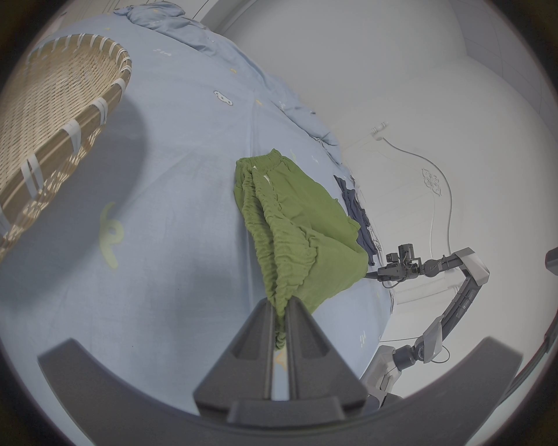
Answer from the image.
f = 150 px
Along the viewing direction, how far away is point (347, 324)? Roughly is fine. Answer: 27 cm
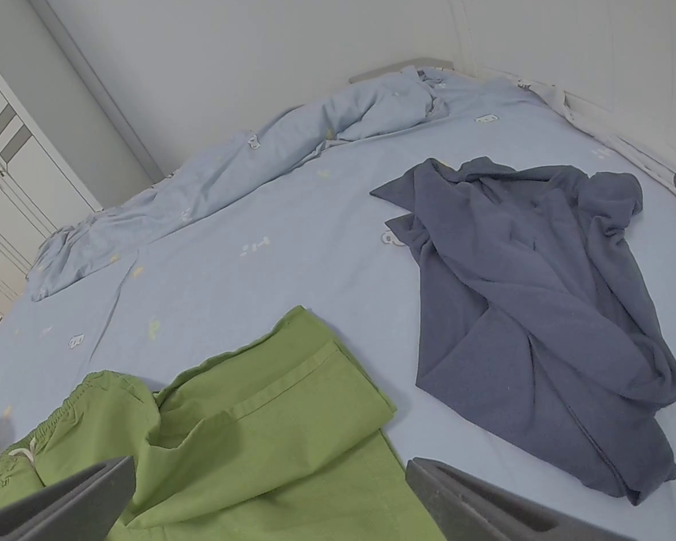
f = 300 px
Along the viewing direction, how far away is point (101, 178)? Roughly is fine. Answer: 109 cm
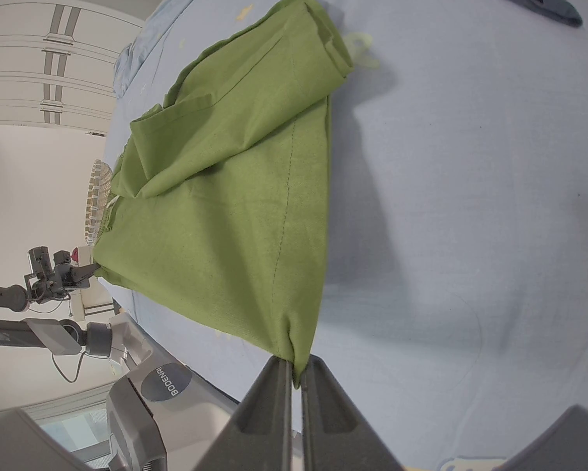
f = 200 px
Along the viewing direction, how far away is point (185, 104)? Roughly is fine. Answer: 16 cm
